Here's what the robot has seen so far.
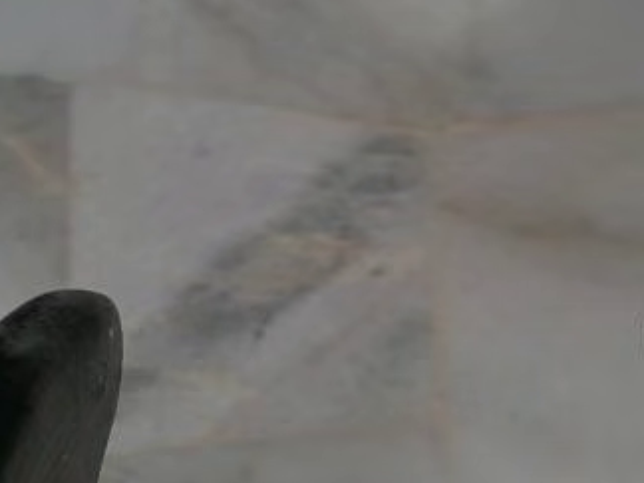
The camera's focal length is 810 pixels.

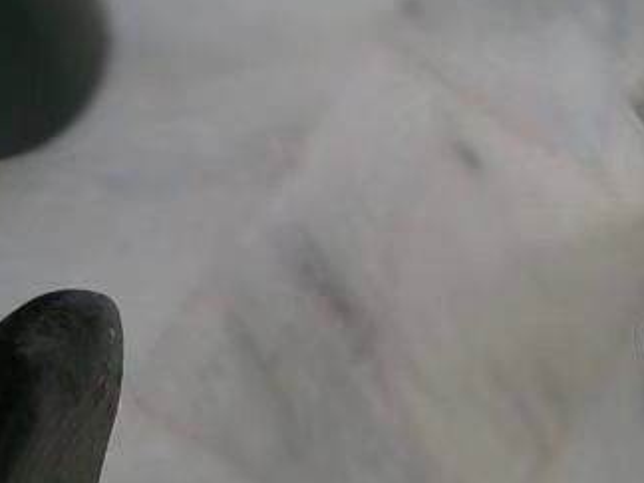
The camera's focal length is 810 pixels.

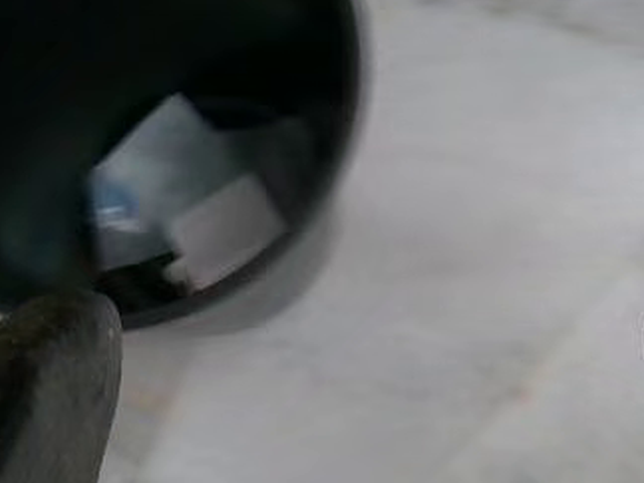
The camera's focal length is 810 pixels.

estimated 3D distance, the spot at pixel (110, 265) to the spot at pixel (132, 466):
6.9in.
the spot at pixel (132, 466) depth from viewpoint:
27.0in.
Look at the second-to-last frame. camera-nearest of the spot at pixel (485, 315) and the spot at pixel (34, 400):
The spot at pixel (34, 400).
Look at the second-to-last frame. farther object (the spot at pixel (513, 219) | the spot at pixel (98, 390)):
The spot at pixel (513, 219).
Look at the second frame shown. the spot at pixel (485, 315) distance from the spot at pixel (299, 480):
8.3in.
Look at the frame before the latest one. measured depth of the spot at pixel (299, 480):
26.2in.
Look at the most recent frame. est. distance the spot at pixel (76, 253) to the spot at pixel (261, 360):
7.2in.
